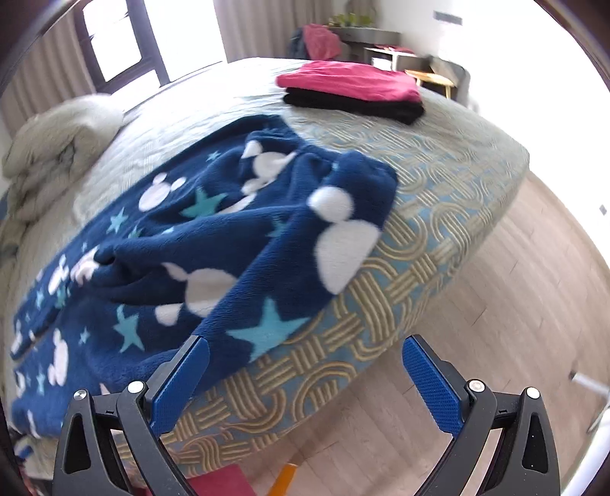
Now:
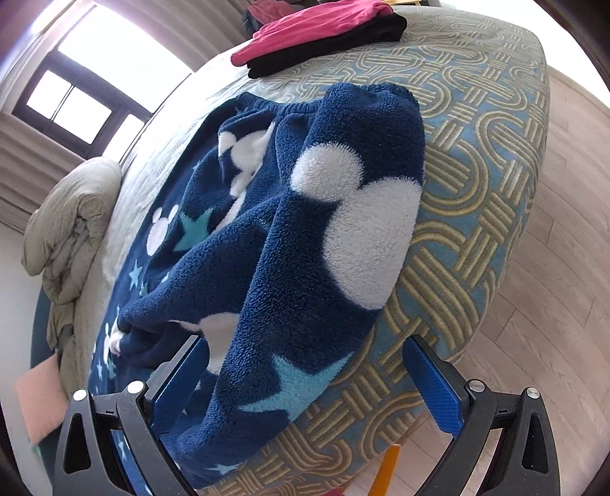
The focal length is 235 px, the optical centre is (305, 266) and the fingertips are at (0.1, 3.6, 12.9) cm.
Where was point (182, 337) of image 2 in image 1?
[164, 283]
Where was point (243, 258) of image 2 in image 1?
[250, 237]
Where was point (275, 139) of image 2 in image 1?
[293, 166]
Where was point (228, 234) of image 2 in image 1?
[248, 217]
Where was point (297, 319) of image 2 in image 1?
[288, 280]
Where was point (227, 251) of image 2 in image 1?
[242, 227]
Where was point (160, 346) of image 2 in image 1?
[137, 286]
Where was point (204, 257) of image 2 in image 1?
[221, 225]
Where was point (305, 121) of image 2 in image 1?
[319, 163]
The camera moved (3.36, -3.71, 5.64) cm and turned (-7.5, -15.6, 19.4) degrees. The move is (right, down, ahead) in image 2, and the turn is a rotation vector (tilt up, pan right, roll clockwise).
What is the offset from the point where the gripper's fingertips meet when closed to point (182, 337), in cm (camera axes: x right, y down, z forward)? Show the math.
In image 1: (164, 283)
Lens distortion: large, but it mostly cancels out here
Without the rotation = (164, 283) rotated by (7.5, 15.6, -19.4) degrees = (247, 283)
Shift in x = 247 − 182 = 65 px
Pixels from centre = 247 − 305 = -58 px
Depth = (focal length × move right − pixels from centre × move ahead) / shift = (235 × 3.36 − (-58) × 5.64) / 65 = (789.6 − (-327.12)) / 65 = 1116.72 / 65 = 17.2 cm
Right of the camera ≈ -10.4 cm
Down from the camera ≈ 5.9 cm
Offset = (right, down, depth) − fingertips = (-10.4, 5.9, 17.2) − (0.1, 3.6, 12.9) = (-10.5, 2.3, 4.3) cm
Between the fingers? no
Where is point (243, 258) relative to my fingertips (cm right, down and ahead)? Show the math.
In image 1: (250, 237)
Lens distortion: small
Without the rotation = (250, 237) rotated by (7.5, 15.6, -19.4) degrees = (302, 216)
Shift in x = 302 − 243 = 59 px
Pixels from centre = 302 − 305 = -3 px
Depth = (focal length × move right − pixels from centre × move ahead) / shift = (235 × 3.36 − (-3) × 5.64) / 59 = (789.6 − (-16.92)) / 59 = 806.52 / 59 = 13.7 cm
Right of the camera = (x − centre x) × depth / focal length = (243 − 305) × 13.7 / 235 = -3.6 cm
Down from the camera = (y − centre y) × depth / focal length = (258 − 266) × 13.7 / 235 = -0.5 cm
Offset = (right, down, depth) − fingertips = (-3.6, -0.5, 13.7) − (0.1, 3.6, 12.9) = (-3.7, -4.1, 0.8) cm
Between the fingers? no
